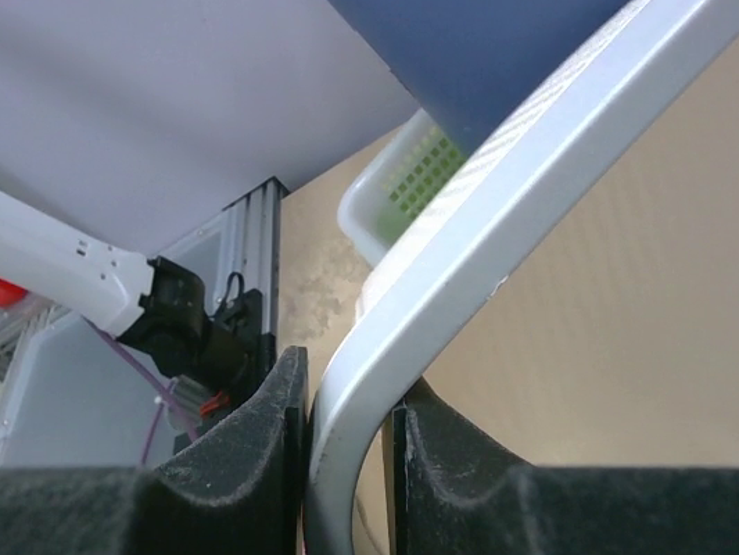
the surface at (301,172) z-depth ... 836 millimeters
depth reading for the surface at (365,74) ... 735 millimeters
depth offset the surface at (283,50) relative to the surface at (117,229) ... -175 millimeters
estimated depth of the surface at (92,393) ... 817 millimeters
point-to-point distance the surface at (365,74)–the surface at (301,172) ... 169 millimeters
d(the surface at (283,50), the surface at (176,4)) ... 126 millimeters
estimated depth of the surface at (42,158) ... 784 millimeters
